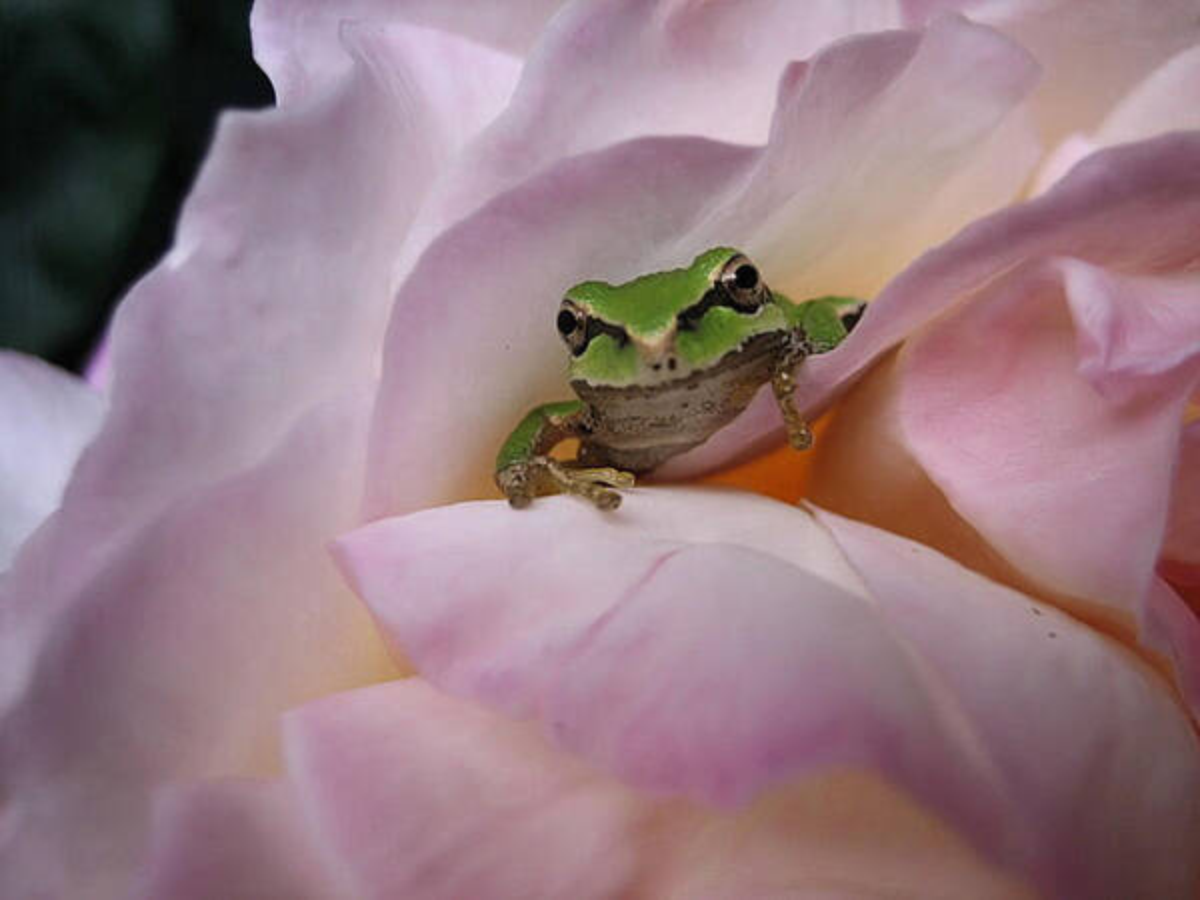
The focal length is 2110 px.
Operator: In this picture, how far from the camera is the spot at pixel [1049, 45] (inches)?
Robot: 5.0 inches
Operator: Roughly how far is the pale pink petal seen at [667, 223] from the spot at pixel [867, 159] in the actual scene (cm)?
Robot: 1.3 centimetres
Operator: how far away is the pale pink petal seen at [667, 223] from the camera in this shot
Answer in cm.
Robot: 11.7 centimetres
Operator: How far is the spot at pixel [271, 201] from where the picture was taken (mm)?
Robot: 109 millimetres
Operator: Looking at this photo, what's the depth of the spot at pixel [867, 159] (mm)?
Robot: 121 millimetres
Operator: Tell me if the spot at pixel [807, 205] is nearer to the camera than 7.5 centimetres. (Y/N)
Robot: N
